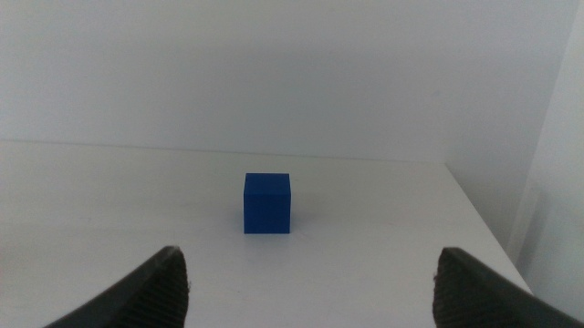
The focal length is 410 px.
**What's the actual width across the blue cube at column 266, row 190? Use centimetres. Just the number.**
4.9

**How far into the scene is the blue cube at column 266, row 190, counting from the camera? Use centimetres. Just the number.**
43.6

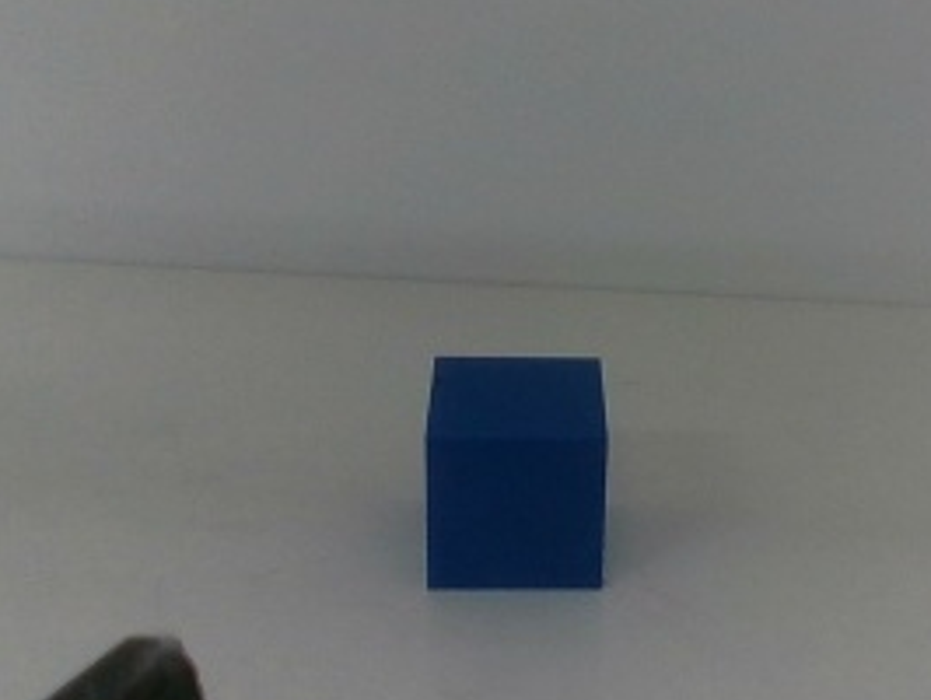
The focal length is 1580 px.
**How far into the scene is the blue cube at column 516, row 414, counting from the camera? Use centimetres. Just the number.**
44.1

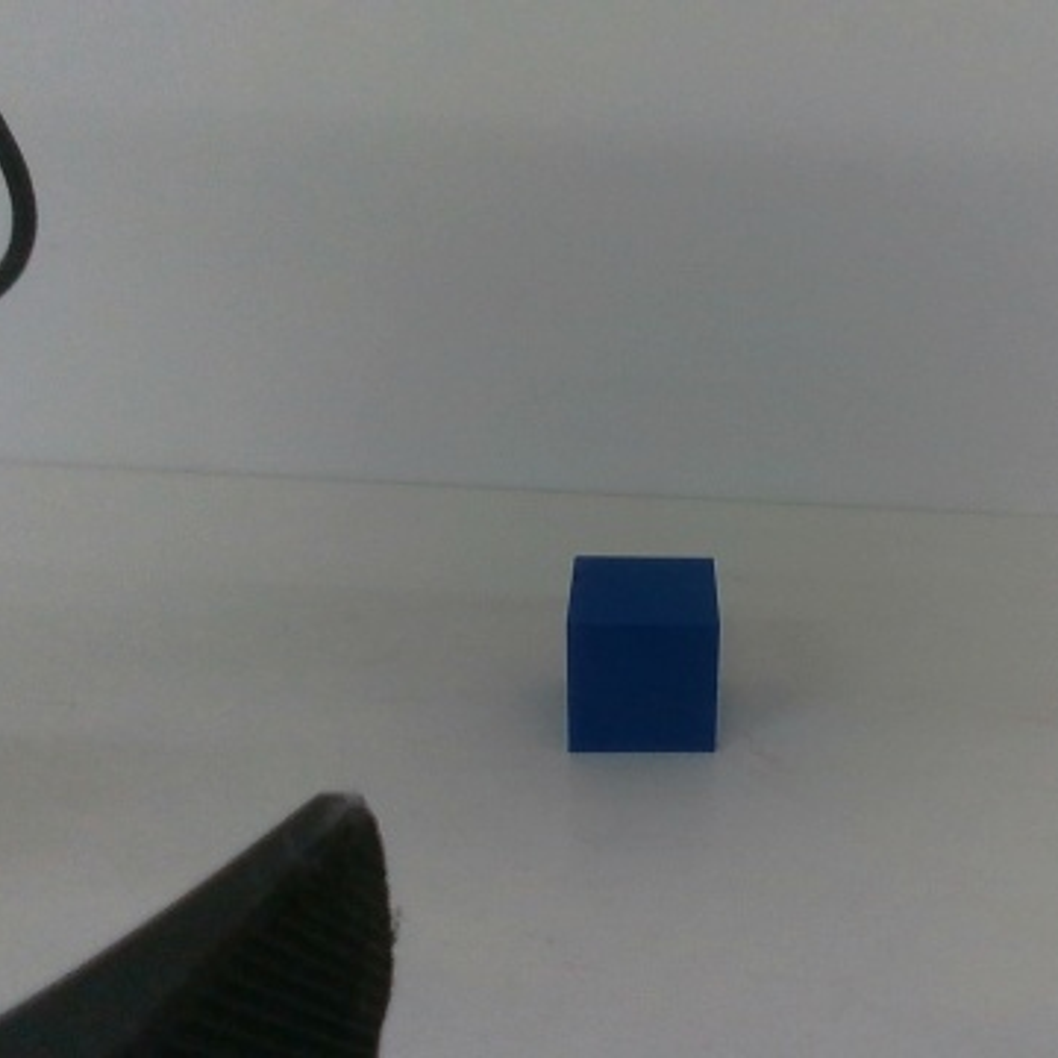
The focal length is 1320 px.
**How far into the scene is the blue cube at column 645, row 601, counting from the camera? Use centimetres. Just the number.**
44.4

